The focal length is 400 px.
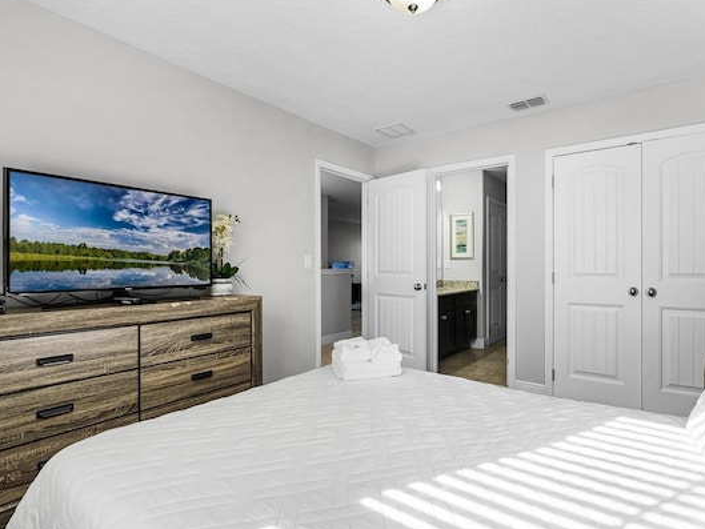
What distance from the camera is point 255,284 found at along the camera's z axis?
3285 mm

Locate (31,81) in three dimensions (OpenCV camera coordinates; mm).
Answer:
(-1669, -955, 2201)

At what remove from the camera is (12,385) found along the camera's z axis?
1.78 meters

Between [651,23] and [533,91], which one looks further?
[533,91]

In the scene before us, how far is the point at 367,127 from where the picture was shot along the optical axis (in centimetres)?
392

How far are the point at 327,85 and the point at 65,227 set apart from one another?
1.96 meters

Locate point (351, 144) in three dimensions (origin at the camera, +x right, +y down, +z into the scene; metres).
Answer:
(0.00, -1.30, 4.29)

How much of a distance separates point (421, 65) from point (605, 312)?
243 cm

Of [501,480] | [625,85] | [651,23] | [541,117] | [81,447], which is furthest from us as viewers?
[541,117]

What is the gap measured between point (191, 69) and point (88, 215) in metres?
1.31

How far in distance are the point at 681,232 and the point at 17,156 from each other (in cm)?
422

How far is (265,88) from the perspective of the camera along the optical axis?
3.13 m

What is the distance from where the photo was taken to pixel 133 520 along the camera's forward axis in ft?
2.98

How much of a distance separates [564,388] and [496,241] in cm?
314

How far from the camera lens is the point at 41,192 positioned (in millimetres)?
2062

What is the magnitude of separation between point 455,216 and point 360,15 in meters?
4.12

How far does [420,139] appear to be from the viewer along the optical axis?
422cm

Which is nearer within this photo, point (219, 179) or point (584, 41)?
point (584, 41)

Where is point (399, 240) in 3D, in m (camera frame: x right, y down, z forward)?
(0.51, -0.25, 4.19)

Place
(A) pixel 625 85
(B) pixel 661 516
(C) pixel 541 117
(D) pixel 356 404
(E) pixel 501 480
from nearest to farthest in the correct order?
1. (B) pixel 661 516
2. (E) pixel 501 480
3. (D) pixel 356 404
4. (A) pixel 625 85
5. (C) pixel 541 117

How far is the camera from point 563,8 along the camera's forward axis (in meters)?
2.05

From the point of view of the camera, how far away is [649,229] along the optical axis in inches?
115
